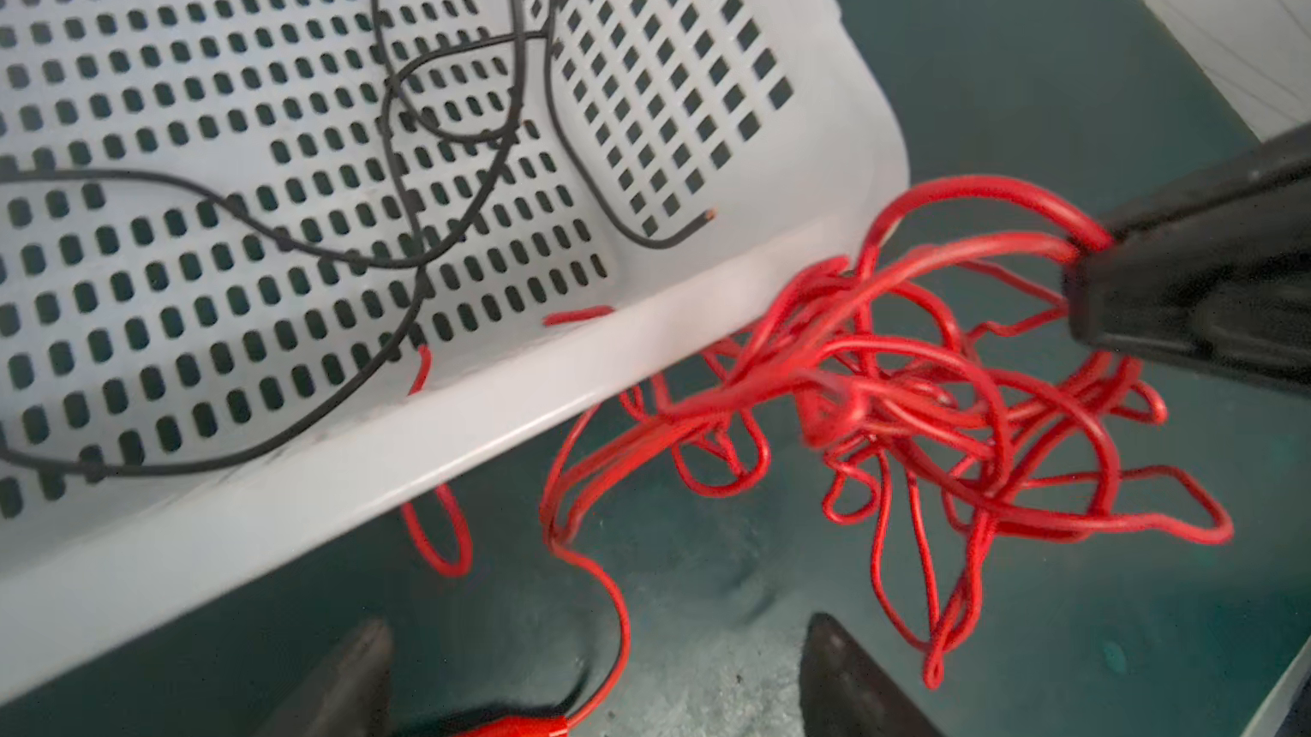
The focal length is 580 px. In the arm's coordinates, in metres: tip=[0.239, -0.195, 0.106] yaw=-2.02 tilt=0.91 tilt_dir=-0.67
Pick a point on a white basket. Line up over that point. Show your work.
White basket: pixel (120, 14)
Spot straight below the gripper: (499, 631)
Error right in the picture ≈ -0.149 m
Error up in the picture ≈ 0.190 m
Picture right, in the arm's axes = (cos(yaw), sin(yaw)) = (cos(-2.02), sin(-2.02)) = (-0.434, -0.901)
Picture up, in the arm's axes = (-sin(yaw), cos(yaw)) = (0.901, -0.434)
Move = error right × picture right + error up × picture up = -0.149 × (-0.434, -0.901) + 0.190 × (0.901, -0.434) = (0.236, 0.052) m
Target = tip + move = (0.239, -0.195) + (0.236, 0.052) = (0.475, -0.143) m
Distance to move = √(0.236² + 0.052²) = 0.242 m
Lined up already (within 0.02 m)? 0.242 ≥ 0.02, so no
